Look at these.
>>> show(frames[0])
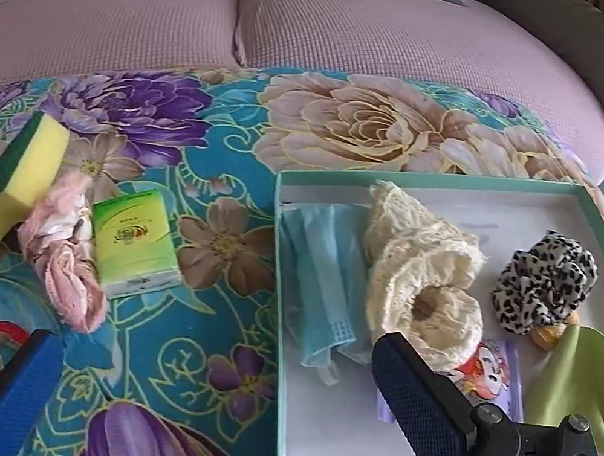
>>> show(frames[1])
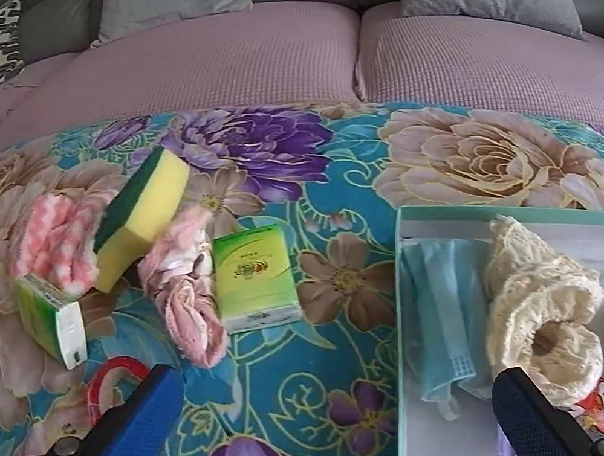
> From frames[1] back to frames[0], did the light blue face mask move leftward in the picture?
Yes
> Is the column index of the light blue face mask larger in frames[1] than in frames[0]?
Yes
